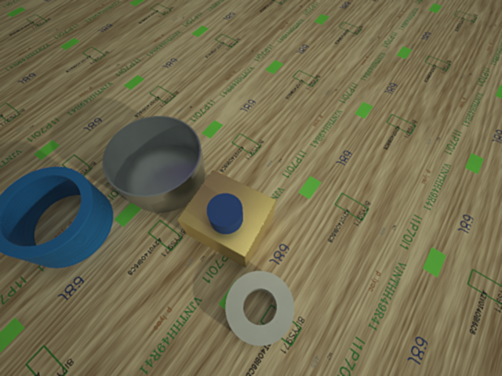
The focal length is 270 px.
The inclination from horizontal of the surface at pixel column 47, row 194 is 90°.
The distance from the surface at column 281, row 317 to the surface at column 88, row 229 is 20.6 cm.
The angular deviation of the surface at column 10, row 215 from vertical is 0°.
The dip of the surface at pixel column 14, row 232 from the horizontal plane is 90°.
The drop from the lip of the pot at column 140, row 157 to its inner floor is 4.9 cm.
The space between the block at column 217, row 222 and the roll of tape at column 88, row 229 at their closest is 8.8 cm.
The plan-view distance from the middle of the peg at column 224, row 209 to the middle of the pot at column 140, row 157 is 11.1 cm.
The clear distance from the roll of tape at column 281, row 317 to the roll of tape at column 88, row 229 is 15.2 cm.
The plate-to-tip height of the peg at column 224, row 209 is 2.2 cm.
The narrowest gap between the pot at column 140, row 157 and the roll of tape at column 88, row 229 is 1.8 cm.
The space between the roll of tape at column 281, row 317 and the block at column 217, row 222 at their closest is 0.9 cm.
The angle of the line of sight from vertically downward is 27°.
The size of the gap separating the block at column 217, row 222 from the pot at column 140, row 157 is 1.5 cm.
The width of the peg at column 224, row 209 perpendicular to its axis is 3.2 cm.
